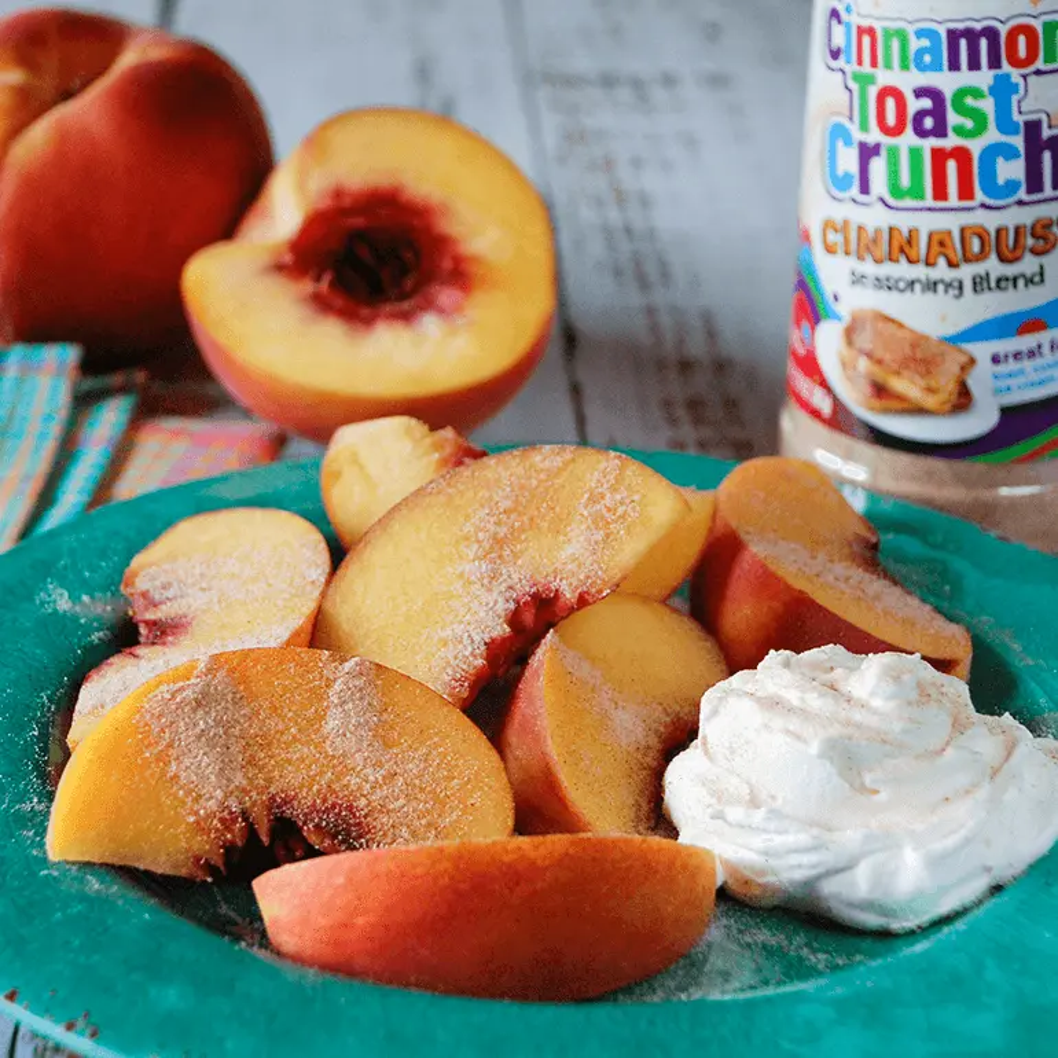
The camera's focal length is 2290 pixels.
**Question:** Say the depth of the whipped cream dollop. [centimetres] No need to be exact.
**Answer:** ~34 centimeters

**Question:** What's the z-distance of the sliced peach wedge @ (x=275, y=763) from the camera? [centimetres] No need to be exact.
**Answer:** ~34 centimeters

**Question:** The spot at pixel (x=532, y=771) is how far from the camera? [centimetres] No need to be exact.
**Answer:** ~35 centimeters

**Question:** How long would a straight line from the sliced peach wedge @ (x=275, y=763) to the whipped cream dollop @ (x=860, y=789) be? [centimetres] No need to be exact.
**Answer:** ~9 centimeters

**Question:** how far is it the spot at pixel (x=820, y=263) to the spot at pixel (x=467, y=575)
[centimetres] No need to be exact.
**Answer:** ~12 centimeters

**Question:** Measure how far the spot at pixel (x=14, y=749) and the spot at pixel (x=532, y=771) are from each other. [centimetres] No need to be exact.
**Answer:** ~8 centimeters

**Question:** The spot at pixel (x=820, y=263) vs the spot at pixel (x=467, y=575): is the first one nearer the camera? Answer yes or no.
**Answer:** No

